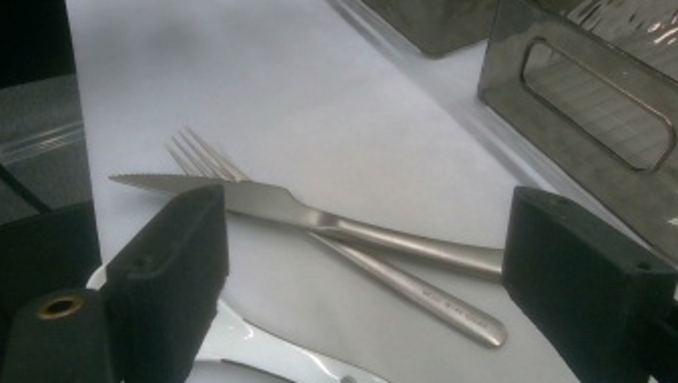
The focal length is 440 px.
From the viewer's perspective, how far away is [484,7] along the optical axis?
0.995ft

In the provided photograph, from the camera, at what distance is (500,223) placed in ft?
0.73

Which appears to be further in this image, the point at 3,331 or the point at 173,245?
the point at 3,331

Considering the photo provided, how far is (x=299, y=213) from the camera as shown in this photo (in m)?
0.22

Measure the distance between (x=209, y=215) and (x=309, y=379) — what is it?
10.5 cm

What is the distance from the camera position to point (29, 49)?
114.6 cm

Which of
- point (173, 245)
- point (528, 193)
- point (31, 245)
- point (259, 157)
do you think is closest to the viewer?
point (173, 245)

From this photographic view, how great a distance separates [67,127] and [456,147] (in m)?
1.34

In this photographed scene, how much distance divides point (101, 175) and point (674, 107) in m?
0.28

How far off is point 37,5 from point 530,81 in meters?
1.27

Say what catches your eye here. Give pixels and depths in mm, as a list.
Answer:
- knife (303, 217): 215 mm
- white spoon (303, 367): 168 mm
- fork (384, 277): 204 mm

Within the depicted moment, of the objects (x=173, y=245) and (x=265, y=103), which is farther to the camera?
(x=265, y=103)

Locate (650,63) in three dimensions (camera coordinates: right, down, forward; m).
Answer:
(0.213, -0.088, 0.301)

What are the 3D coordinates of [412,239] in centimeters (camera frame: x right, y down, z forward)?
(3.5, 2.3, 21.0)

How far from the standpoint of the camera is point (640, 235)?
0.21m

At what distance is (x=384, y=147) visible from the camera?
0.859 feet

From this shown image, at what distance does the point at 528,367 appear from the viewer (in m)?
0.18

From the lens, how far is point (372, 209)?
23.2 cm
